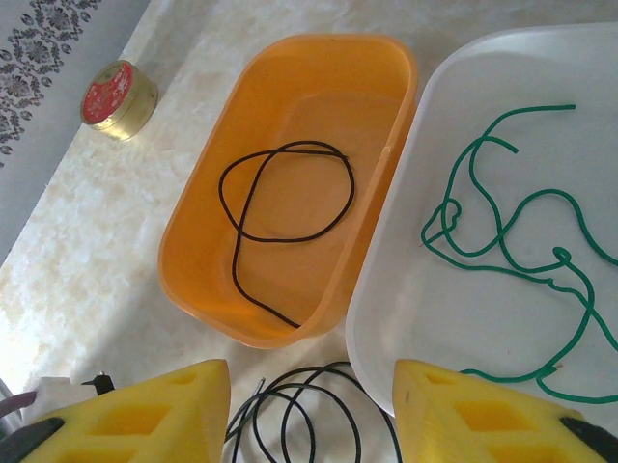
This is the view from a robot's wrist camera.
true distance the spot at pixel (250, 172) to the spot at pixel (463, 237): 20.1 centimeters
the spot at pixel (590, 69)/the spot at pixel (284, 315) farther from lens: the spot at pixel (284, 315)
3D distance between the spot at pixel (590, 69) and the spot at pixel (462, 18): 13.6 centimeters
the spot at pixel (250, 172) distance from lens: 36.4 centimeters
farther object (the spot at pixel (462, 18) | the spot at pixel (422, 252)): the spot at pixel (462, 18)
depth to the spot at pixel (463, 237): 26.8 centimeters
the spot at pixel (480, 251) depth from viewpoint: 25.7 centimeters
